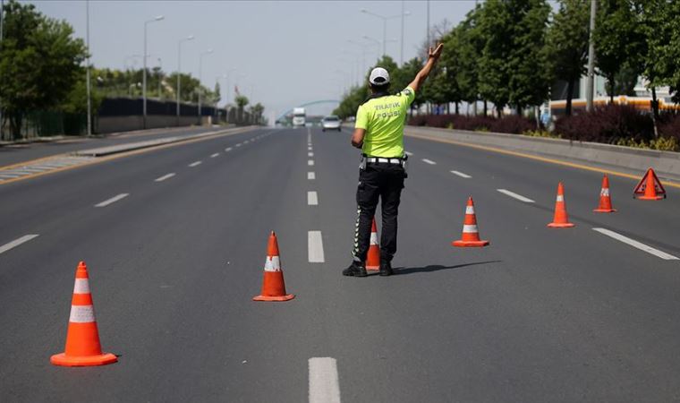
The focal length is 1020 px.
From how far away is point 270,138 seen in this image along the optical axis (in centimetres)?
6400

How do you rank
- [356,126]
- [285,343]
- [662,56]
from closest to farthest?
[285,343] < [356,126] < [662,56]

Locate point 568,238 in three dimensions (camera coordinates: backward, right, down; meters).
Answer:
(-12.70, 2.85, 0.46)

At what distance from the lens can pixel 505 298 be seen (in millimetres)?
8562

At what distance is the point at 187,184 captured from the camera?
22438 millimetres

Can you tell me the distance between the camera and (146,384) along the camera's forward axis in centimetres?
590

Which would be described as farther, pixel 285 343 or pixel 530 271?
pixel 530 271

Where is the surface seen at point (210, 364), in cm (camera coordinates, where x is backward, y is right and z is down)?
(-634, -80, 101)

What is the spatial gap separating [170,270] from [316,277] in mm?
1529

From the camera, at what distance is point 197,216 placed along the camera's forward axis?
50.9 ft

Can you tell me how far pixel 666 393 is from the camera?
18.4ft

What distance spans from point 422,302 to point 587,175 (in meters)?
17.5

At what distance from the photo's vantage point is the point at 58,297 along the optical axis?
8703mm

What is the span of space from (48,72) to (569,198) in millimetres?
47818

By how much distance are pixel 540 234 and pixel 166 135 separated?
63784 mm

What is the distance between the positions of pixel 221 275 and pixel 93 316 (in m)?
3.34

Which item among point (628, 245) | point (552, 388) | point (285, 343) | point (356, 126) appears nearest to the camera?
point (552, 388)

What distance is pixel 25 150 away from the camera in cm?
4472

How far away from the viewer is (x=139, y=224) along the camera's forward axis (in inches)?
571

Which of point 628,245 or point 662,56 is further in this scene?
point 662,56

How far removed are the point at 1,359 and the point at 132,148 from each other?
36.1 metres

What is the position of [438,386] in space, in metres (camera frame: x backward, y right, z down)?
(-5.80, 0.56, 1.05)
